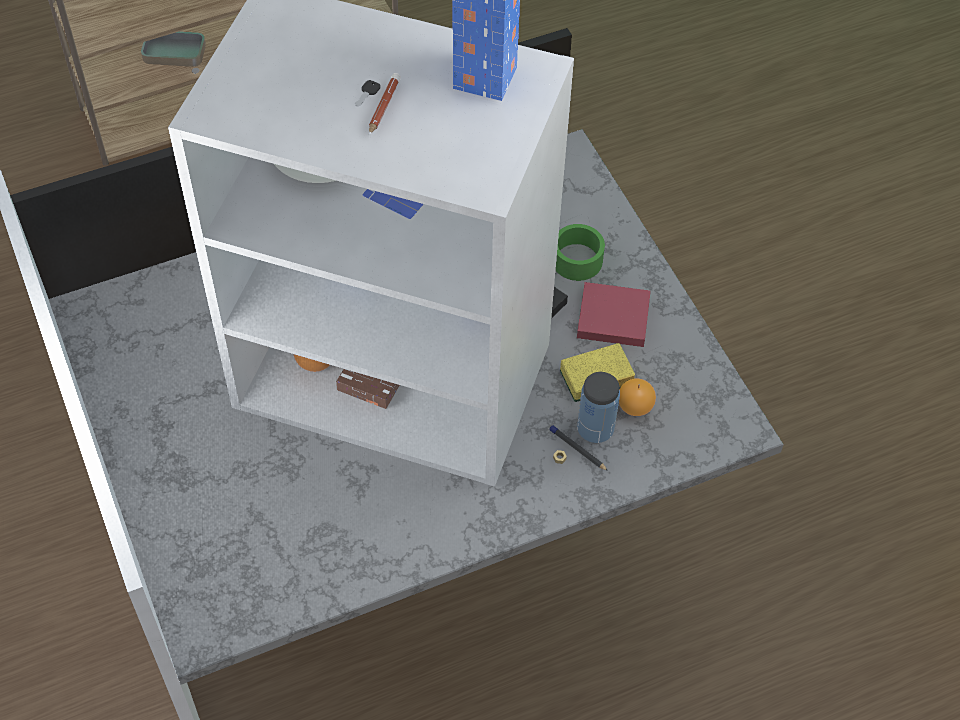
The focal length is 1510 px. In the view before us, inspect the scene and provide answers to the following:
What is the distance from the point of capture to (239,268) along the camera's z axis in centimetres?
236.5

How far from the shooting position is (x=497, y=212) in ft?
6.315

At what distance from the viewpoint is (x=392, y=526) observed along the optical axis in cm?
244.2

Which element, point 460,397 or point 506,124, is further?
point 460,397

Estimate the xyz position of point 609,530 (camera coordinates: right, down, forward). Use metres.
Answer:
(0.295, 0.389, 3.453)

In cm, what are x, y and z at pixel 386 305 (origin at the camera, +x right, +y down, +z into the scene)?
(-14.8, -8.6, 239.5)

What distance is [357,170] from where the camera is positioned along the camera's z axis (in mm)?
1963

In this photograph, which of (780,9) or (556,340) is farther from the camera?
(780,9)

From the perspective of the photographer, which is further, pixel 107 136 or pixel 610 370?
pixel 107 136

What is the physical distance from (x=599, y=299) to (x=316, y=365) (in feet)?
1.693

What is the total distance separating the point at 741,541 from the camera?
3.441m

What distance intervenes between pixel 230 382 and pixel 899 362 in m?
1.896

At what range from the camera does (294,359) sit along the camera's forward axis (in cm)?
260.4

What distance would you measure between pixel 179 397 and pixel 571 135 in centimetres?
92.0

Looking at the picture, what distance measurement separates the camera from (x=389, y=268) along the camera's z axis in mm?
2155

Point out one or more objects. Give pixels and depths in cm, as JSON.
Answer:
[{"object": "sponge", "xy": [595, 363], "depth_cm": 258.8}]

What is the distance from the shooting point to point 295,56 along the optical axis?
2.078m

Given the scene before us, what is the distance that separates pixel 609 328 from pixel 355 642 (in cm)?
105.6
